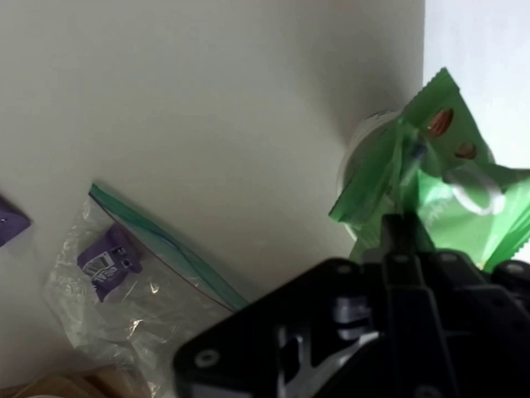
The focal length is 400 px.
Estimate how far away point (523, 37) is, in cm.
30.8
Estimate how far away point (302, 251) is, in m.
0.370
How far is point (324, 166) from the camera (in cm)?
34.3
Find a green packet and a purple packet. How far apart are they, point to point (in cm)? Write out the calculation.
Green packet: pixel (427, 172), depth ~ 15.6 cm
Purple packet: pixel (108, 260), depth ~ 35.1 cm
Difference across the image ~ 23.6 cm
Depth difference = 35.1 - 15.6 = 19.5 cm
Straight-line distance = sqrt(difference across the image**2 + depth difference**2) = sqrt(23.6**2 + 19.5**2) = 30.6 cm
